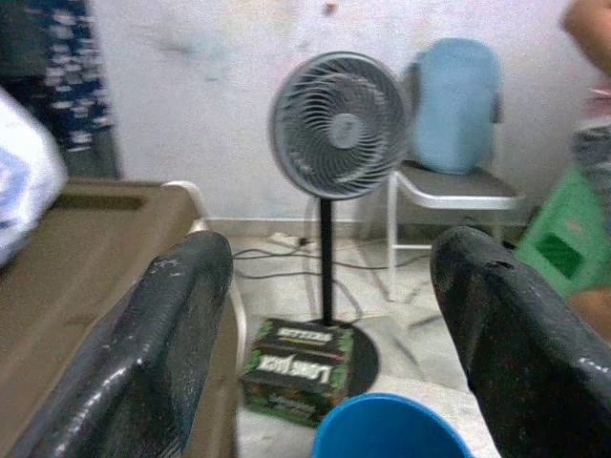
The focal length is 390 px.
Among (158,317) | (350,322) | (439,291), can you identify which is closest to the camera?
(158,317)

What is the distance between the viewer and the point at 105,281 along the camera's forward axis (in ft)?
0.845

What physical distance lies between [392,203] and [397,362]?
1.666 ft

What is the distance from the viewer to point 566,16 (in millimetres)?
919

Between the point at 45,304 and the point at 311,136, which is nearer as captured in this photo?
the point at 45,304

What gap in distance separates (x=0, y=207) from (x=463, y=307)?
0.274 meters

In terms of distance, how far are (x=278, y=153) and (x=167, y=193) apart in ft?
1.107

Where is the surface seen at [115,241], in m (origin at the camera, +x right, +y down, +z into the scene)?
(-0.153, 0.010, 0.309)

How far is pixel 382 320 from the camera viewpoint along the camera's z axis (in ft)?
4.005

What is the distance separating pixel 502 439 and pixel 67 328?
0.233m

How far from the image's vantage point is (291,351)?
0.917 metres

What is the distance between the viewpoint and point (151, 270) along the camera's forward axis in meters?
0.072

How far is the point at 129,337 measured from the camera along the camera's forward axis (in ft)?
0.189

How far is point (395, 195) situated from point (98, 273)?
3.791 feet

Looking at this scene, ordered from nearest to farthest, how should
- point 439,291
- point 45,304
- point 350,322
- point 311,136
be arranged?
point 439,291 < point 45,304 < point 311,136 < point 350,322

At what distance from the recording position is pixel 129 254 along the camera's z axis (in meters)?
0.286

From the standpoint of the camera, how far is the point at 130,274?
26.2cm

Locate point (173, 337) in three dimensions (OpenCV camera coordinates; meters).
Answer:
(-0.021, 0.017, 0.061)

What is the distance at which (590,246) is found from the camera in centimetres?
96.6

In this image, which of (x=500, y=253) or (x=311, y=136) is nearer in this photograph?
(x=500, y=253)

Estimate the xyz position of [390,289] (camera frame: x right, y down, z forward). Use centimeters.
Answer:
(27.7, 20.3, 129.6)

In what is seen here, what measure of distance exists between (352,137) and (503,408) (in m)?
0.656

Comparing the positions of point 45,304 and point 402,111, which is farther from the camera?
point 402,111
